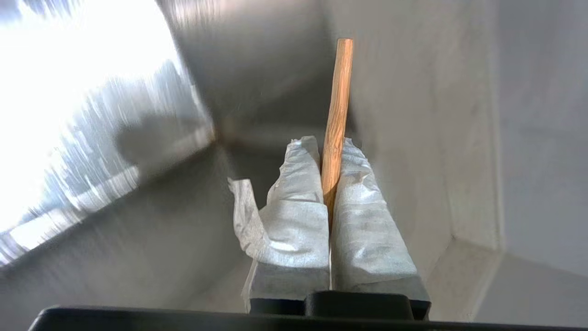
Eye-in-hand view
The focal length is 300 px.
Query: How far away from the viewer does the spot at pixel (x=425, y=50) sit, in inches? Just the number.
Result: 10.8
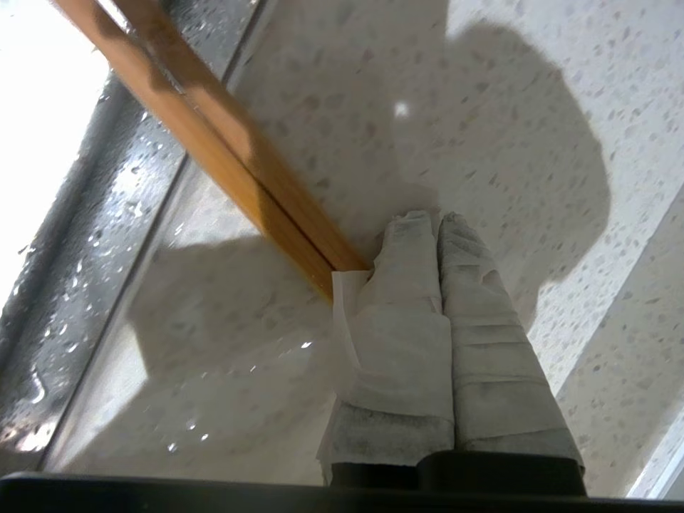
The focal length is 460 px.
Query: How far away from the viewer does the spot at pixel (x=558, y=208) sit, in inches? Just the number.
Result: 5.8
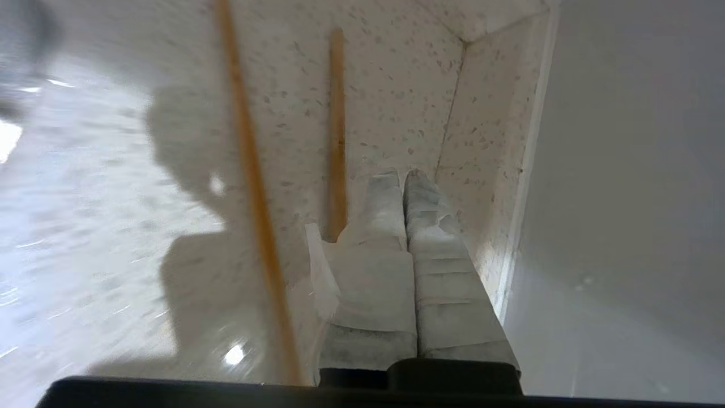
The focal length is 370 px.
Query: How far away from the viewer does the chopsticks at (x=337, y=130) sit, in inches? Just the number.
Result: 6.8
